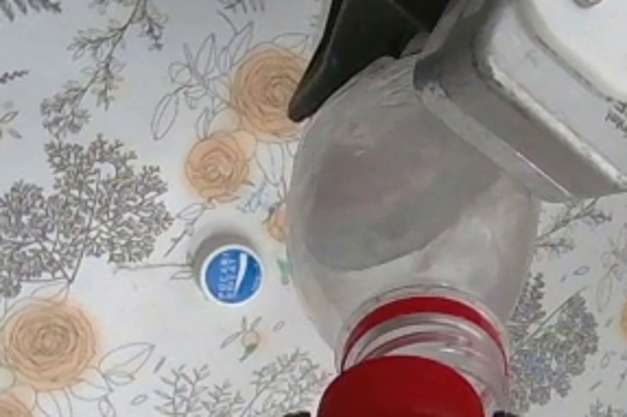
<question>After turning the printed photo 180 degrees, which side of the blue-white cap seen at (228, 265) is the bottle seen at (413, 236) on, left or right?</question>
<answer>left</answer>
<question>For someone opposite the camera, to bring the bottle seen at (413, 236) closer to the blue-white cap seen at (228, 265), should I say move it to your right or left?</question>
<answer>right</answer>
